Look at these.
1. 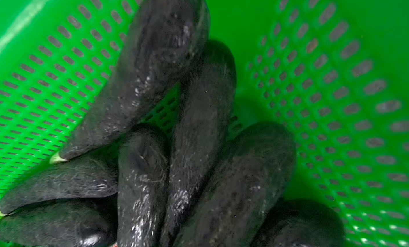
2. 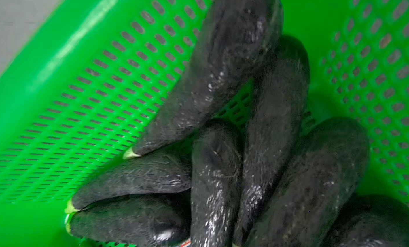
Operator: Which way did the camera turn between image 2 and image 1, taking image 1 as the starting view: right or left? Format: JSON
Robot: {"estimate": "left"}
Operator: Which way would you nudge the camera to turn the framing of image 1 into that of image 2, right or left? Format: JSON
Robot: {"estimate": "left"}
